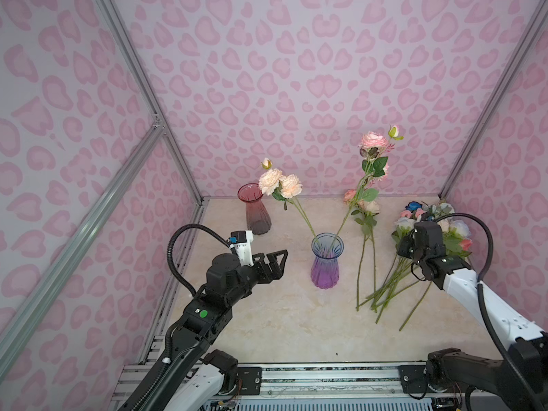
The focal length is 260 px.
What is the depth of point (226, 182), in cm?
120.7
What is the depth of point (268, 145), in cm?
106.3
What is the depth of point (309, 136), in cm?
103.0
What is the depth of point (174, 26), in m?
0.76
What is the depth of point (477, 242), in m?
1.03
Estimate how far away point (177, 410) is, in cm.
51.7
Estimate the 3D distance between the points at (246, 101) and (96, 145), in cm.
47.6
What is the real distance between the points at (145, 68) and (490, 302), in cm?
114.3
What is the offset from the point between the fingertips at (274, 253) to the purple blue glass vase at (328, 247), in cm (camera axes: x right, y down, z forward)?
16.1, -0.7, 9.8
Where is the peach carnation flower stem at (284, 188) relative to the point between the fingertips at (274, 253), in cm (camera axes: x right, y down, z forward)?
3.0, -18.3, -2.1
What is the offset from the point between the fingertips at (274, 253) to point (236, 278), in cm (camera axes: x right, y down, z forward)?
-5.8, 2.9, -18.1
